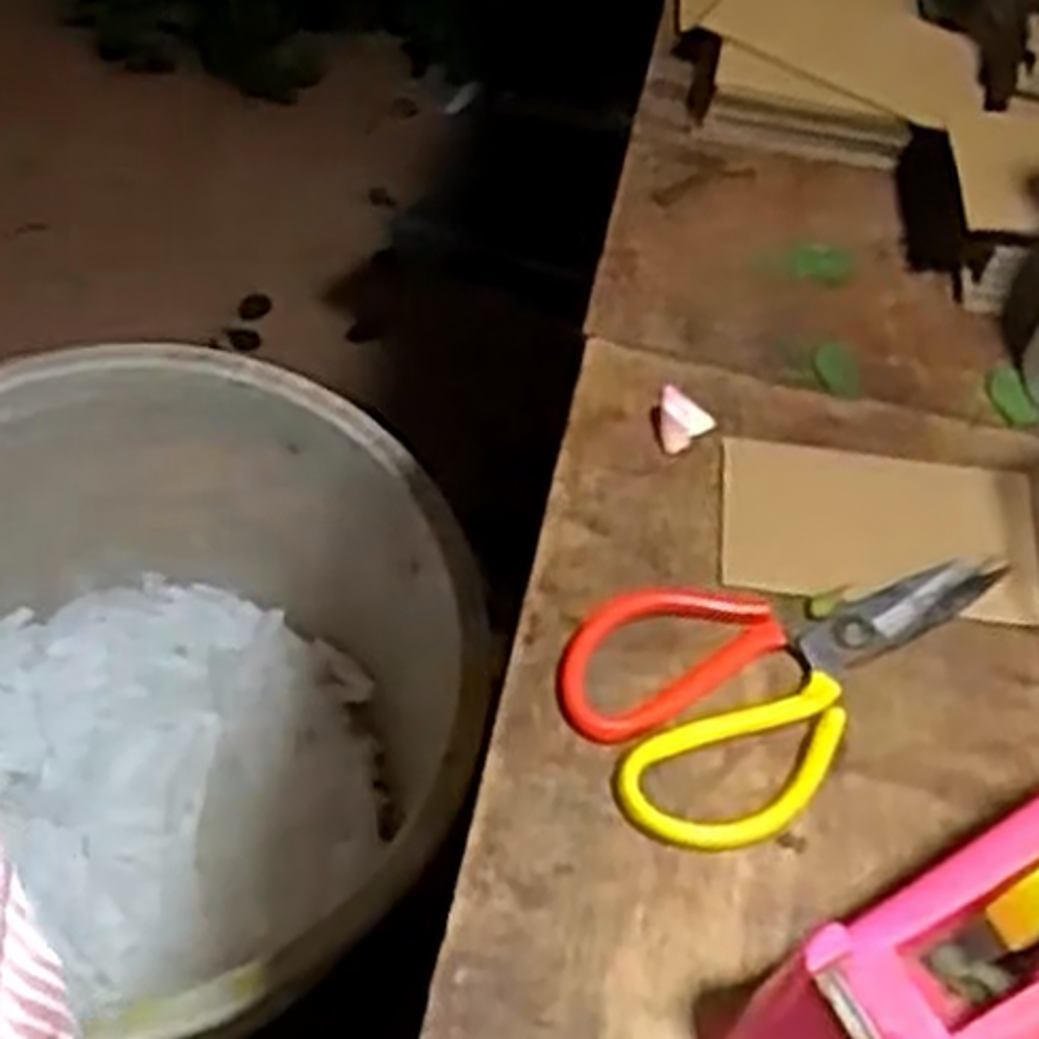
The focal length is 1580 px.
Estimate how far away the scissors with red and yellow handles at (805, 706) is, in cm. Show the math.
Endpoints: (574, 630), (994, 590)
Actual size ≈ 17.9 cm
Size in pixels = √((994 − 574)² + (630 − 590)²) = 422 px
Distance = focal length × actual size ÷ size in pixels = 1580 × 17.9 ÷ 422 = 67.0 cm
